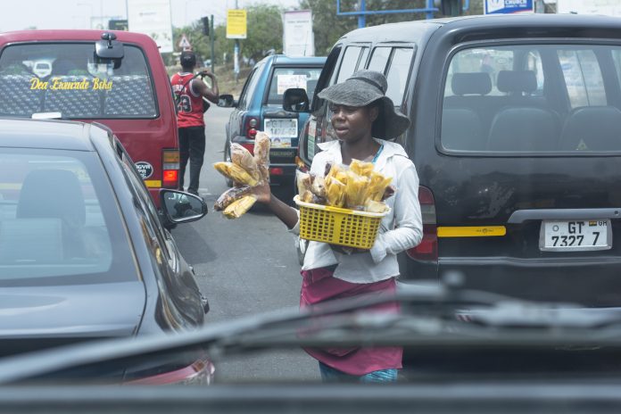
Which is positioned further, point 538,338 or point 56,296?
point 56,296

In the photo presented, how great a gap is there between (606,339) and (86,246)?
2.08 metres

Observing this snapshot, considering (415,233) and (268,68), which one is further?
(268,68)

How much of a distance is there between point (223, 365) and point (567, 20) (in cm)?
408

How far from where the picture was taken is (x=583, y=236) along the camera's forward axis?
204 inches

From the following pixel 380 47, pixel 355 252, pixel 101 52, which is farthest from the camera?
pixel 101 52

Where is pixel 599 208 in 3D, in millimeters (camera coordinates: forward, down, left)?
(5168, 7, -1427)

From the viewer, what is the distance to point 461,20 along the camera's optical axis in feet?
17.6

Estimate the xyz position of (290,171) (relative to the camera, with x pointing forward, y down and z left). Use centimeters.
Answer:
(1216, -41, 23)

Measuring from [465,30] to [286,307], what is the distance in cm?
300

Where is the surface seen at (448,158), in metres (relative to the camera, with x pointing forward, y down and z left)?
(5.07, -0.24, -0.67)

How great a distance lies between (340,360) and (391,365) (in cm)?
18

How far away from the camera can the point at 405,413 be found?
1396 mm

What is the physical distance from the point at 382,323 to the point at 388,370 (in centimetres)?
207

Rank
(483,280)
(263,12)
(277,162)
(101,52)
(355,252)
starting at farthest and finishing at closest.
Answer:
(263,12) > (277,162) > (101,52) > (483,280) > (355,252)

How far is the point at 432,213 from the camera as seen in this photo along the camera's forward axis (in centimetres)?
502

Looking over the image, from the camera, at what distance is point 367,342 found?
165 centimetres

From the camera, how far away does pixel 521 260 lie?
511 cm

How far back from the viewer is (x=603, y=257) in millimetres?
5199

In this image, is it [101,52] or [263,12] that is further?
[263,12]

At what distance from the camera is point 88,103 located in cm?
877

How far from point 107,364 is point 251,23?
252 ft

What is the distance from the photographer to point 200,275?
873cm
